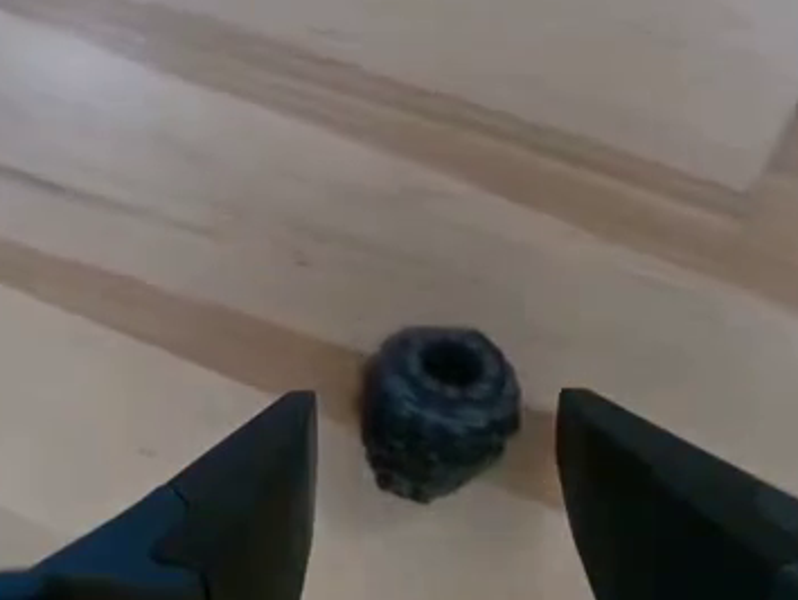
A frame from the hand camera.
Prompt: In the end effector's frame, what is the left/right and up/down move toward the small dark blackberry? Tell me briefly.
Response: Roughly 0.1 centimeters left and 0.7 centimeters up.

